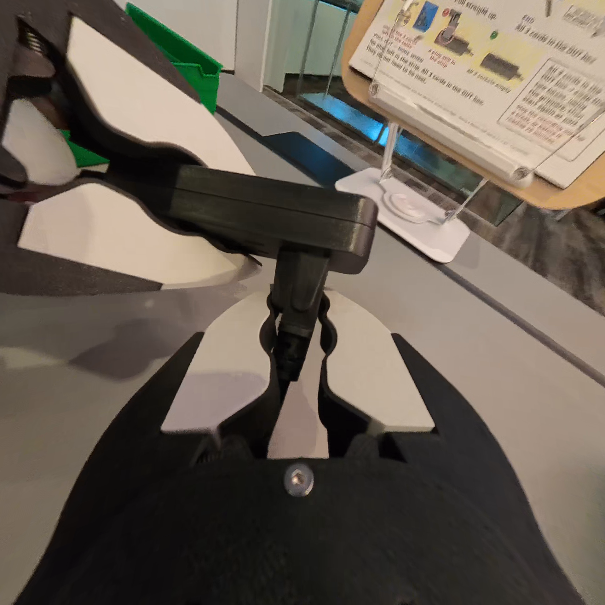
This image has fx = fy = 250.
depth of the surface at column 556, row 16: 235 mm.
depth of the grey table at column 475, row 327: 315 mm.
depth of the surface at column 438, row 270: 368 mm.
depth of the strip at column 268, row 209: 96 mm.
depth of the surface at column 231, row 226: 99 mm.
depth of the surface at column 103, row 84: 82 mm.
